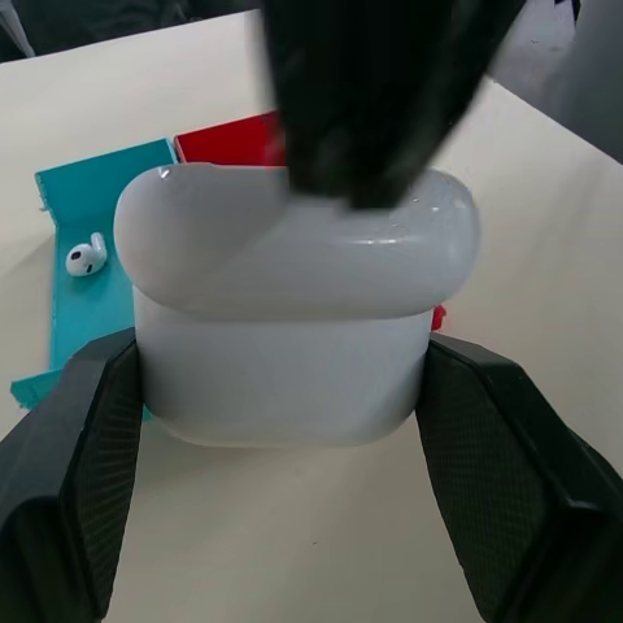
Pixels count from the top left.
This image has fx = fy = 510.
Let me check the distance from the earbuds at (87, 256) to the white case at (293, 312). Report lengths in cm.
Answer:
20.9 cm
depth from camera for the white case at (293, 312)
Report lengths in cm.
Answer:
7.6 cm
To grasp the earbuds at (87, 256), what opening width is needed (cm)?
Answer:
2.4 cm
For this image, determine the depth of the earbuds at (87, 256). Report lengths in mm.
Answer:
264 mm
